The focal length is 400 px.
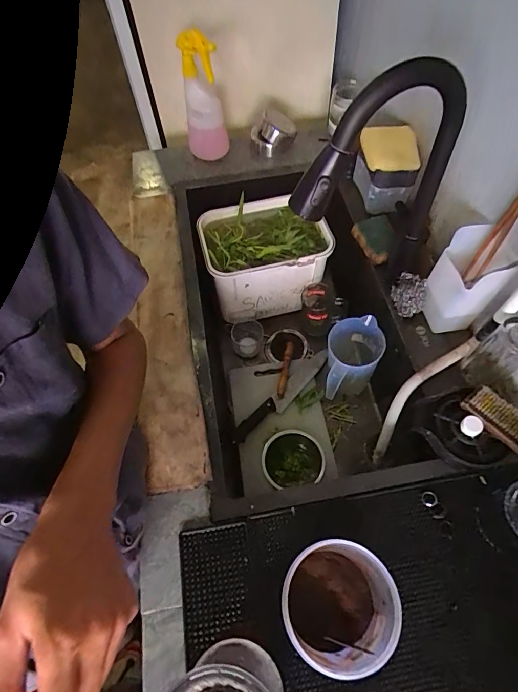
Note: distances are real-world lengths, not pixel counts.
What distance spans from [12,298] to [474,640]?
2.102 ft

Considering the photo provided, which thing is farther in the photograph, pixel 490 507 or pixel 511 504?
pixel 490 507

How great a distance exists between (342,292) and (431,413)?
0.350m

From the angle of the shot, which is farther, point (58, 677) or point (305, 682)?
point (305, 682)

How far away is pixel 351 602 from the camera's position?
500 mm

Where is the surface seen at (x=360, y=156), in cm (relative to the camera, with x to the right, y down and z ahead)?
(21.0, -39.3, 82.8)

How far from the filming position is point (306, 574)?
1.713ft

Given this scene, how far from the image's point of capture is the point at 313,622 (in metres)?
0.511

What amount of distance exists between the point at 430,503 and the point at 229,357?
521 mm

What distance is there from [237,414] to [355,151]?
0.623 meters

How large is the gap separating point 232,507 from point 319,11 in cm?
89.0

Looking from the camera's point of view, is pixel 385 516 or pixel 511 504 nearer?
pixel 511 504

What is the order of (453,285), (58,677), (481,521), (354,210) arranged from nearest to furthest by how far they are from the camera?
(58,677) < (481,521) < (453,285) < (354,210)

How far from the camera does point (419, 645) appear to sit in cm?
50.5

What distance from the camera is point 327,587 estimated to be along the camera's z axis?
512mm

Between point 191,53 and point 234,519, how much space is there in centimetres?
86.4

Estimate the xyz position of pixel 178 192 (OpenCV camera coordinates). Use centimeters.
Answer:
(-18.2, -34.5, 90.0)

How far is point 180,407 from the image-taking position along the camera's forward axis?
65.5 centimetres

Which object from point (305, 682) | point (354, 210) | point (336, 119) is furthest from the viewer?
point (336, 119)

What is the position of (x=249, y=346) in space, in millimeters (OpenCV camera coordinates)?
(-22, 1, 901)

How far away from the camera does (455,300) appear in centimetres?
63.9

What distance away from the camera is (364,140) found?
0.809 metres

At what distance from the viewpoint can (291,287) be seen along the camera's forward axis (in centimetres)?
88.8
